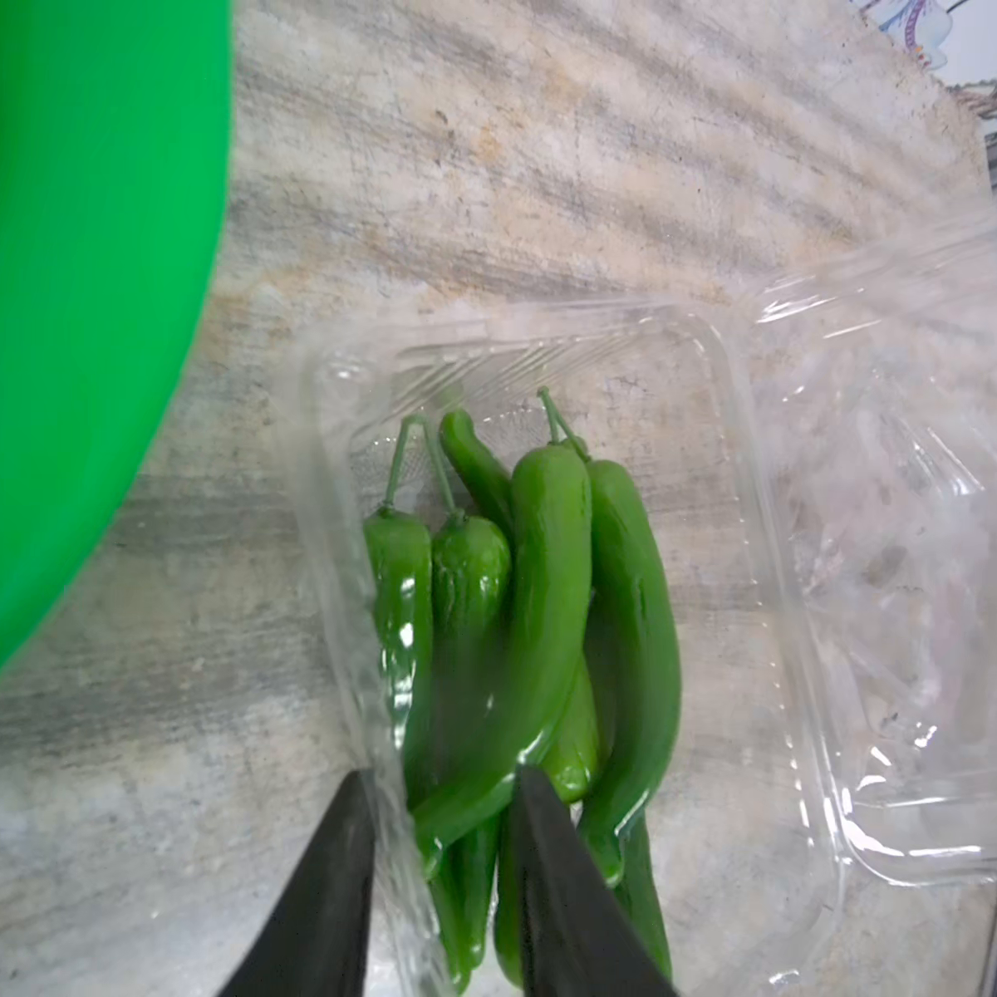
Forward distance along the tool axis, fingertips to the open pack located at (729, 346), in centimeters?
19.0
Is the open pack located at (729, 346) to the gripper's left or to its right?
right
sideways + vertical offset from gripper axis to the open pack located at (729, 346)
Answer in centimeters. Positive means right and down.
[12.7, -2.6]
